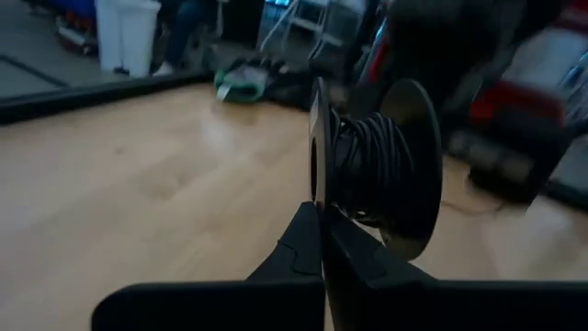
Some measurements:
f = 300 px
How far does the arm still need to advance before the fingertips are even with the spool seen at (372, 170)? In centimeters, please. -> 1.4 centimeters
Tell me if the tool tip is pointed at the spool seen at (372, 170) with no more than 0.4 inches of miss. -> no
